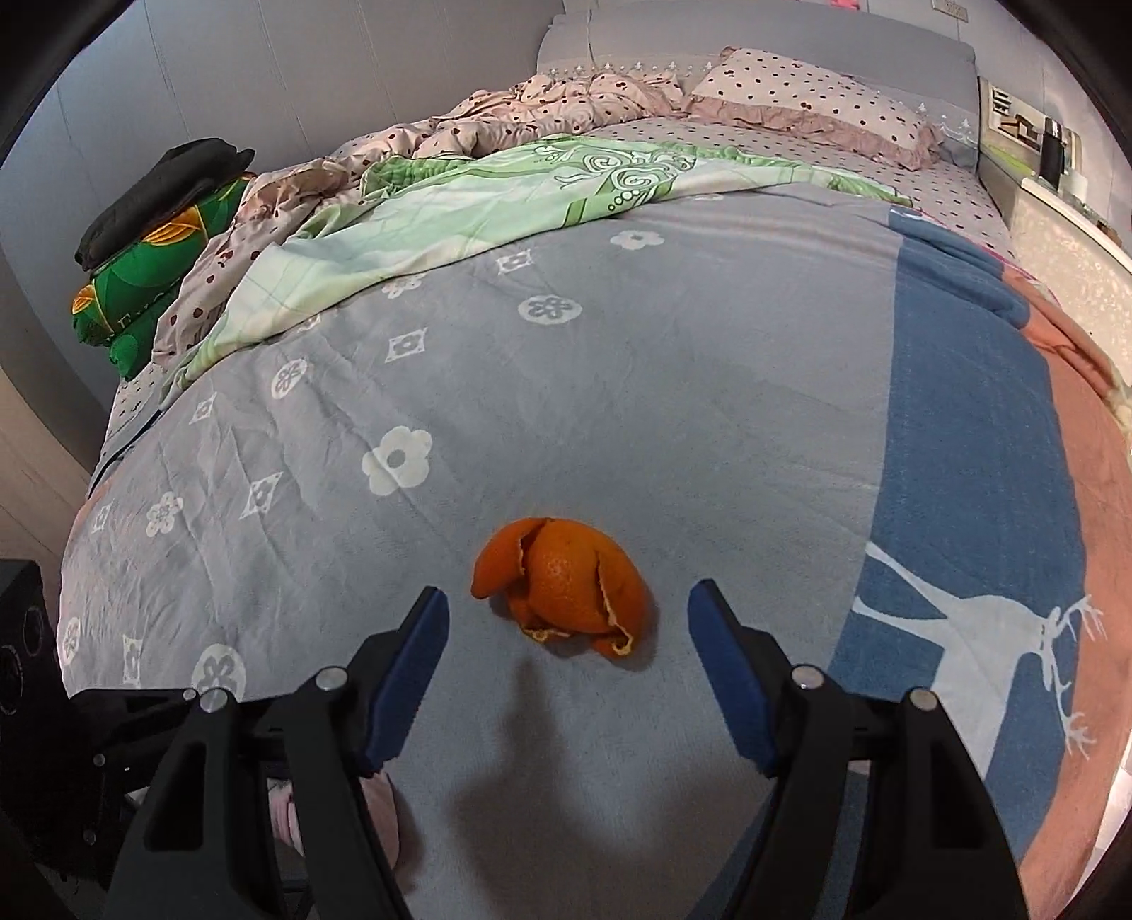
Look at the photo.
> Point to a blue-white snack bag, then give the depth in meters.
no blue-white snack bag visible
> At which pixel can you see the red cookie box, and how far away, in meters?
not in frame
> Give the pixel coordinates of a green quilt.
[496, 192]
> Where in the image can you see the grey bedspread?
[637, 397]
